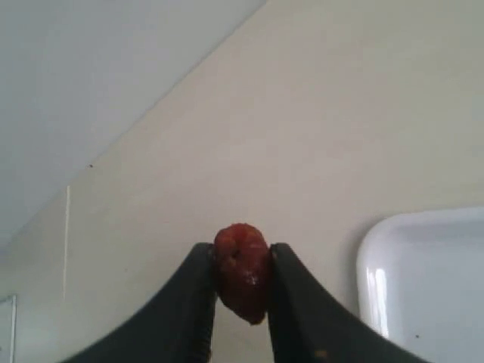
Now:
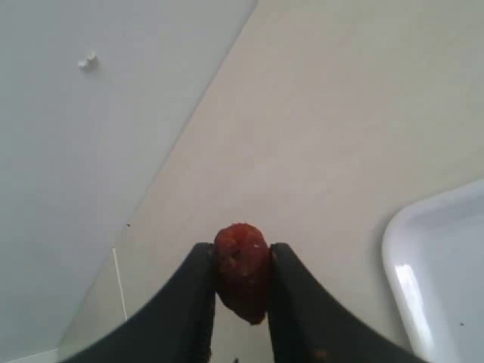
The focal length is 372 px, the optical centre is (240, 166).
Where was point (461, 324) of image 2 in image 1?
[417, 336]
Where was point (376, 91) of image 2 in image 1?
[394, 99]
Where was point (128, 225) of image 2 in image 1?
[90, 166]
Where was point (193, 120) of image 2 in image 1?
[191, 78]
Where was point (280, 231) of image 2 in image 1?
[257, 211]
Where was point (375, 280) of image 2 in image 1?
[342, 277]
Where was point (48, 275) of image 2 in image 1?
out of view
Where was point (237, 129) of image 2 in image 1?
[237, 100]
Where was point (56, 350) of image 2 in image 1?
out of view
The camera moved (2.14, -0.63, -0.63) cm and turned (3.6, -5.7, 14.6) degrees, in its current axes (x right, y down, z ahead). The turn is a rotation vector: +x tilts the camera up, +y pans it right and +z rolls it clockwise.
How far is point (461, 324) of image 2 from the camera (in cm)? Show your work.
In image 1: (417, 336)
Lens distortion: small
Without the rotation = (417, 336) rotated by (-3.6, 5.7, -14.6) degrees = (515, 316)
Shift in x = 515 - 461 = 54 px
Pixels from centre = 515 - 240 = 275 px
Depth = (focal length * move right - pixels from centre * move ahead) / shift = (372 * 2.14 - 275 * (-0.63)) / 54 = (796.08 - (-173.25)) / 54 = 969.33 / 54 = 18.0 cm
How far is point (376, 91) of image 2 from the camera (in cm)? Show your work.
In image 1: (394, 99)
Lens distortion: small
Without the rotation = (394, 99) rotated by (-3.6, 5.7, -14.6) degrees = (417, 78)
Shift in x = 417 - 376 = 41 px
Pixels from centre = 417 - 240 = 177 px
Depth = (focal length * move right - pixels from centre * move ahead) / shift = (372 * 2.14 - 177 * (-0.63)) / 41 = (796.08 - (-111.51)) / 41 = 907.59 / 41 = 22.1 cm
